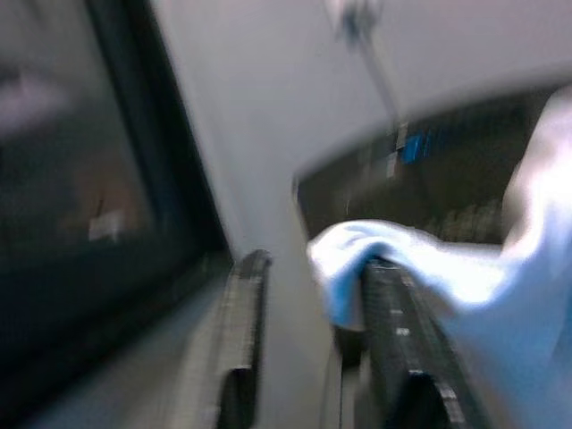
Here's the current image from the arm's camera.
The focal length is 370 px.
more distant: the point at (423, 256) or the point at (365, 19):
the point at (365, 19)
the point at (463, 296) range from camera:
9.6 centimetres
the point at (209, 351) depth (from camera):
6.9 centimetres
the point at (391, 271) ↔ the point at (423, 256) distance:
1.6 centimetres
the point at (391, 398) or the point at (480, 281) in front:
the point at (391, 398)
